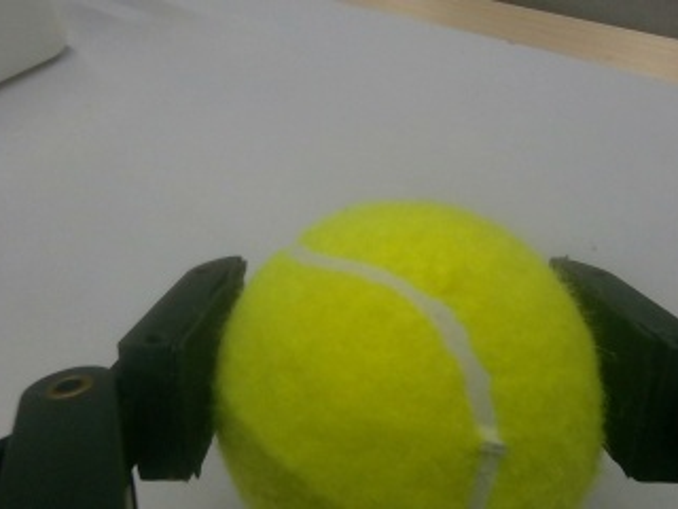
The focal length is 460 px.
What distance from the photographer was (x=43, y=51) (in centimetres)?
26.1

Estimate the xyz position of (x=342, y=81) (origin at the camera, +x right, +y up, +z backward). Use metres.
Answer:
(0.002, 0.089, -0.236)

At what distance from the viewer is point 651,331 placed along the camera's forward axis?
69 mm

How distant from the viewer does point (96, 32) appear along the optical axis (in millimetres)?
292

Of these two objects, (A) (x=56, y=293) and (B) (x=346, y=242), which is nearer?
(B) (x=346, y=242)

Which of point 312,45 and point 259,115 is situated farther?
point 312,45

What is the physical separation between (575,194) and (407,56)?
0.406ft

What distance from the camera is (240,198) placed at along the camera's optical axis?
18.7cm

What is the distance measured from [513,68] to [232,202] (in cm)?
16.1

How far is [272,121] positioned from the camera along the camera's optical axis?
219 millimetres

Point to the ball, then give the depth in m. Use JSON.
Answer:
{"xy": [403, 359], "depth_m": 0.064}

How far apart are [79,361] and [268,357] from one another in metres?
0.106

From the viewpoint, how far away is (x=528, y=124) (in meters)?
0.205

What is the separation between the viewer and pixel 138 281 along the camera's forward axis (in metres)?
0.165

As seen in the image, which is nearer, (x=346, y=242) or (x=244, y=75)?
(x=346, y=242)

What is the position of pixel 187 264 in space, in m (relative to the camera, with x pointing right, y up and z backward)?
(-0.054, -0.003, -0.168)

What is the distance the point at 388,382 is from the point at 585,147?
175mm

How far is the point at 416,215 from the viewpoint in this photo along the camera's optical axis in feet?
0.252
